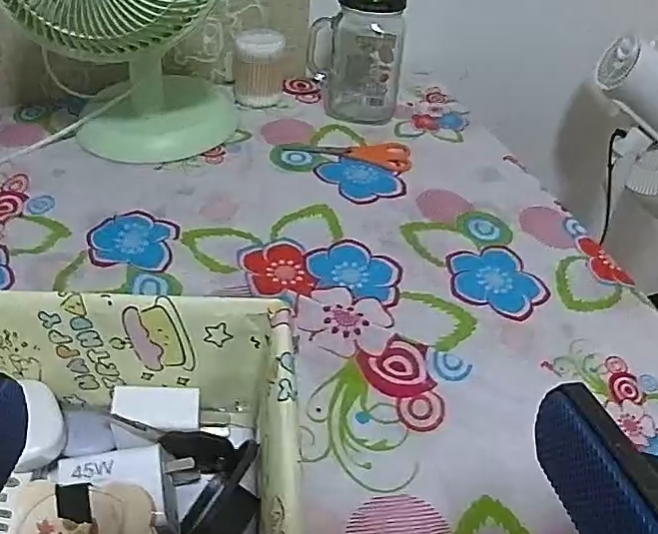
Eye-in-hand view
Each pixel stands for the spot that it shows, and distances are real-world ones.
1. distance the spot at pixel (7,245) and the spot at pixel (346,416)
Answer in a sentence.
A straight line from the spot at pixel (7,245) to the spot at pixel (346,416) would be 305 mm long.
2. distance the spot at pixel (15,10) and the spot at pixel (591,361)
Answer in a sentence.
A straight line from the spot at pixel (15,10) to the spot at pixel (591,361) would be 536 mm long.
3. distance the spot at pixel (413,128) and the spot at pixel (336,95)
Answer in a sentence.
A straight line from the spot at pixel (413,128) to the spot at pixel (336,95) would be 92 mm long.
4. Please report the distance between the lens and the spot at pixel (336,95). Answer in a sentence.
In camera coordinates, the spot at pixel (336,95) has a depth of 648 mm.
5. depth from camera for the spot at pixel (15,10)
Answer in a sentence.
The camera sees the spot at pixel (15,10) at a depth of 439 mm.
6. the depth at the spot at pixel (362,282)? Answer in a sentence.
The spot at pixel (362,282) appears at a camera distance of 459 mm.
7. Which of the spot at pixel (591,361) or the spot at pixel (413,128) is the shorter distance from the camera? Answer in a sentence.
In the comparison between the spot at pixel (591,361) and the spot at pixel (413,128), the closer to the camera is the spot at pixel (591,361).
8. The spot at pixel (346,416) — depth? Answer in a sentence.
Looking through the camera, the spot at pixel (346,416) is about 366 mm away.
